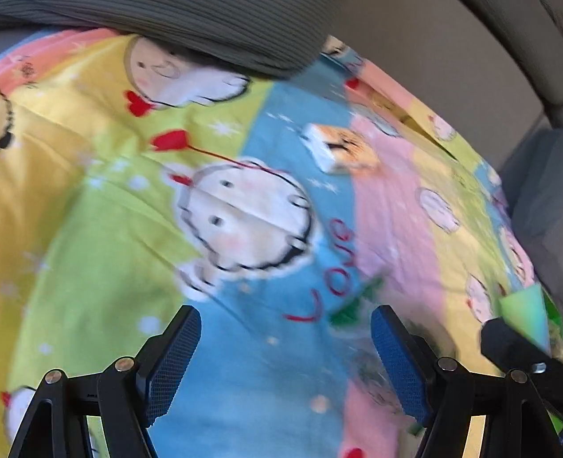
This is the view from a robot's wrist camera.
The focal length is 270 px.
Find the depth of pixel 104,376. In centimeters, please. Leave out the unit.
6.1

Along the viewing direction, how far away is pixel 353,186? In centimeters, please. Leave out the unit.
27.0

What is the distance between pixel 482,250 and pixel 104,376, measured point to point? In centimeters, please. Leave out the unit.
46.0

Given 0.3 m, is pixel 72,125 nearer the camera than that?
Yes.

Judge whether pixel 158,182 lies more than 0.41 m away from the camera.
No.

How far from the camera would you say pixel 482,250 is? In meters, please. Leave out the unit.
0.340

